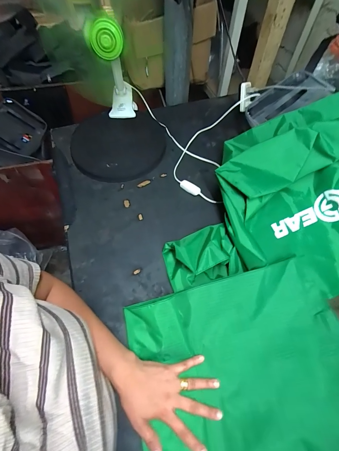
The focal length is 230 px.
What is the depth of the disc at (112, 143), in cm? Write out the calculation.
Endpoints: (70, 147), (165, 147)
Physical size ≈ 29.0 cm
Size in the image = 165 - 70 = 95 px
Depth = focal length · physical size / size in the image = 230 · 29.0 / 95 = 70.2 cm
